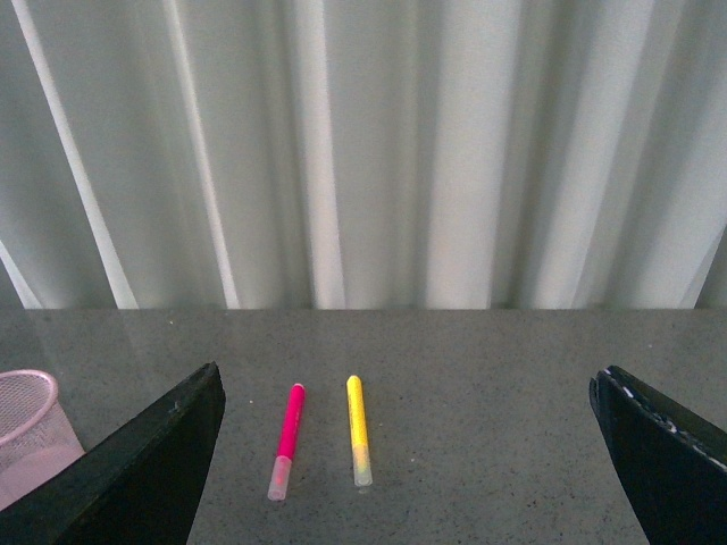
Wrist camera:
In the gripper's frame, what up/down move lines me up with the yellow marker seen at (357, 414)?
The up/down move of the end effector in its own frame that lines it up with the yellow marker seen at (357, 414) is 0.281 meters down.
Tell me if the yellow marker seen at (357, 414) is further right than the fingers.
no
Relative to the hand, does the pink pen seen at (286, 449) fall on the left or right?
With respect to the fingers, the pink pen seen at (286, 449) is located on the left.
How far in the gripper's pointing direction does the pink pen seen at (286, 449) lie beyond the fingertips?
Moving straight along its axis, the tool tip reaches the level of the pink pen seen at (286, 449) after 0.211 meters.
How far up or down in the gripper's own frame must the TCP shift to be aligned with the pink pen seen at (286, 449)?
In gripper coordinates, the vertical correction needed to align with the pink pen seen at (286, 449) is 0.283 meters down.
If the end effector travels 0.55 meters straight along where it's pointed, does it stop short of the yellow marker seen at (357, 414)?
no
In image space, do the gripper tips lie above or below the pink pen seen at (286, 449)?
In the image, the gripper tips are above the pink pen seen at (286, 449).
